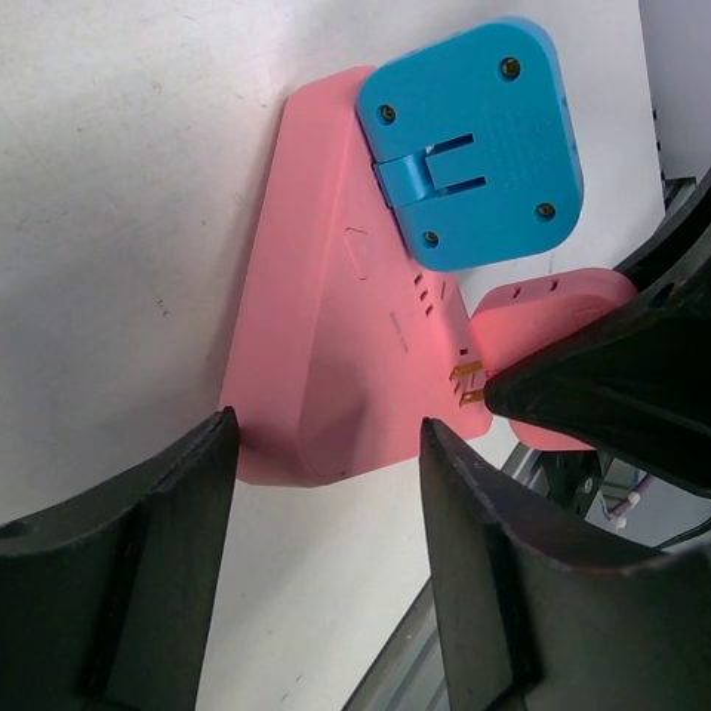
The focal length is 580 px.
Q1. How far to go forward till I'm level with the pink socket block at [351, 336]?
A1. 3.0 cm

